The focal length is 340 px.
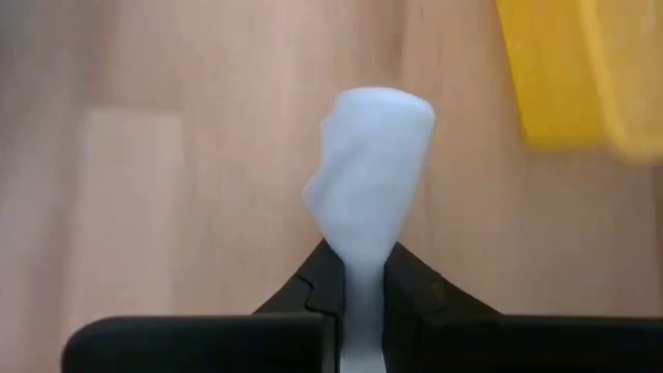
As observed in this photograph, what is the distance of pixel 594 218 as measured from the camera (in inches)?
5.60

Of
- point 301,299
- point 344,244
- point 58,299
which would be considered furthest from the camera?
point 58,299

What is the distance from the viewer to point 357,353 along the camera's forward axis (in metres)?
0.08

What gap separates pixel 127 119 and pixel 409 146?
0.398 ft

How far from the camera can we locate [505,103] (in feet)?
0.48

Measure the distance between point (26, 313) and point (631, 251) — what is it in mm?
255

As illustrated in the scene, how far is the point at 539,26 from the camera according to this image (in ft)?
0.38

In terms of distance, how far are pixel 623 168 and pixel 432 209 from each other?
8.5cm

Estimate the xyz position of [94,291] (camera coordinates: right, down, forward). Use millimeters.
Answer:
(-97, 43, 139)

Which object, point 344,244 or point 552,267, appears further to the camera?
point 552,267

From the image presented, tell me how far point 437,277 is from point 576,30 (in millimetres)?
84

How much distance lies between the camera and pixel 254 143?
0.14 meters

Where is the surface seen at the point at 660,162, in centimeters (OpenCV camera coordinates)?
(14.4, -1.1, 14.4)

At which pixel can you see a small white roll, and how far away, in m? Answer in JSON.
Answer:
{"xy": [370, 177], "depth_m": 0.105}

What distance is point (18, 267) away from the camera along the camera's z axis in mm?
140

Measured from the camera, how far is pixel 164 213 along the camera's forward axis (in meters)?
0.14

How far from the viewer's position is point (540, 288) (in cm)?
14.0

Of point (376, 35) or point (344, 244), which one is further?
point (376, 35)
